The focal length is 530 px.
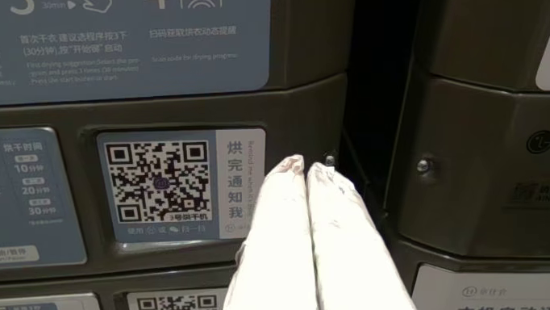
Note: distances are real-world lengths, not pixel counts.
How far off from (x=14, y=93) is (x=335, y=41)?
0.587ft

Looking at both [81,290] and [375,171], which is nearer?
[81,290]

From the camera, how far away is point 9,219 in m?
0.322

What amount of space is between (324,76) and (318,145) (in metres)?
0.048

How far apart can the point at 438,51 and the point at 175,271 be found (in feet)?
0.739

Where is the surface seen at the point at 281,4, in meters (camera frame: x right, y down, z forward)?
(0.003, -0.077, 0.284)

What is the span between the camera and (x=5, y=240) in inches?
13.04

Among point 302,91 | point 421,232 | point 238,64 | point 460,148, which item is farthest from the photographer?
point 421,232

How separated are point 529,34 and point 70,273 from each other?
31.8 cm

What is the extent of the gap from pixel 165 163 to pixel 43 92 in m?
0.079

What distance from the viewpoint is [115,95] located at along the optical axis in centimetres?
29.1

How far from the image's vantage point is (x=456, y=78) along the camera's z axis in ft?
1.084

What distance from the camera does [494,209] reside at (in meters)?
0.364

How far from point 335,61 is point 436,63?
6.3cm

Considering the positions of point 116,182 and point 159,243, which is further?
point 159,243

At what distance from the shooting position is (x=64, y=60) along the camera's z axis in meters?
0.277

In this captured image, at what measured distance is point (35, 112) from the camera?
0.948ft

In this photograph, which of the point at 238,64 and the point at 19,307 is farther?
the point at 19,307

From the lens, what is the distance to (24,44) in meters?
0.270

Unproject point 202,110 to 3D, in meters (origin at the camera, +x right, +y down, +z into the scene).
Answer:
(-0.042, -0.025, 0.306)

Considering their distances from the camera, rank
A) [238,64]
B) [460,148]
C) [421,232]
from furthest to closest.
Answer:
[421,232], [460,148], [238,64]

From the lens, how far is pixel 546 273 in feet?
1.312

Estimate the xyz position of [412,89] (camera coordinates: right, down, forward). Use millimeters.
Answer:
(89, -42, 355)
